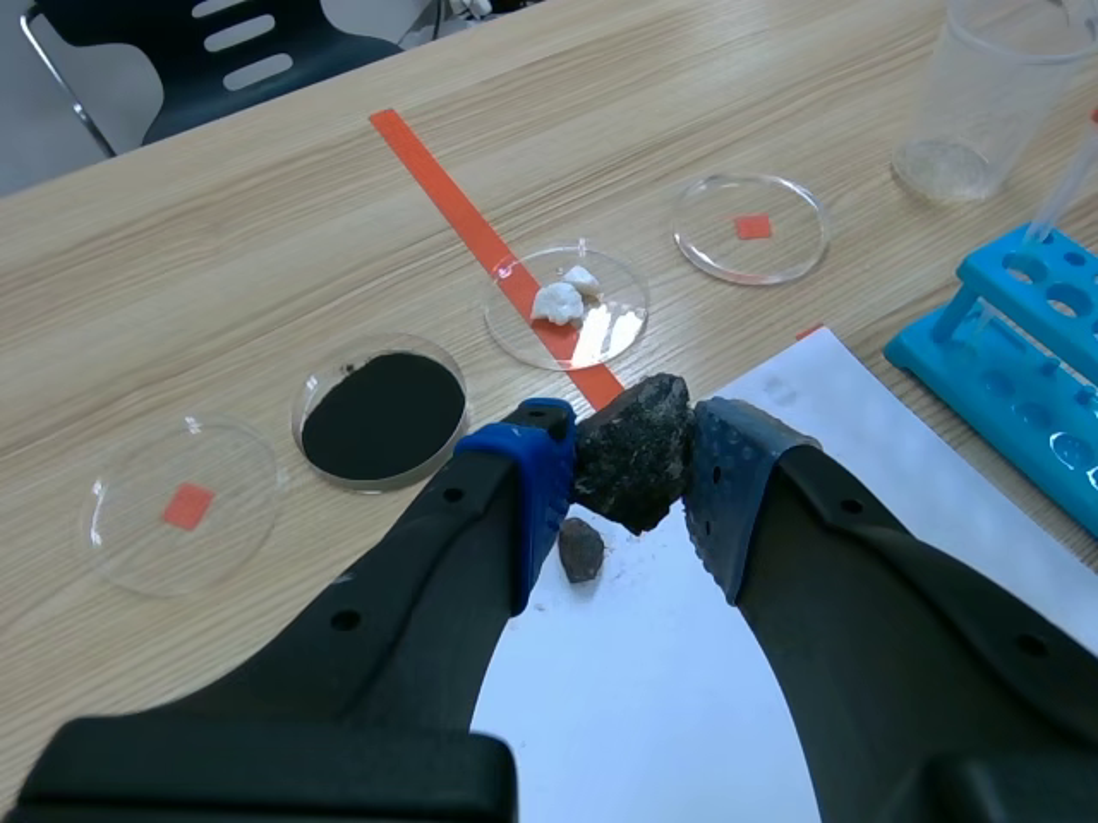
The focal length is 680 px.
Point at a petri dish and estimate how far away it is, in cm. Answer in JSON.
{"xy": [783, 252], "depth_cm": 39.4}
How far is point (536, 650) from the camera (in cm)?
28.1
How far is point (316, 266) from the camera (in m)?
0.400
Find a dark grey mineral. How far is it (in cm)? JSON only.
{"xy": [630, 444], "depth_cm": 14.2}
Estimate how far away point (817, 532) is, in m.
0.099
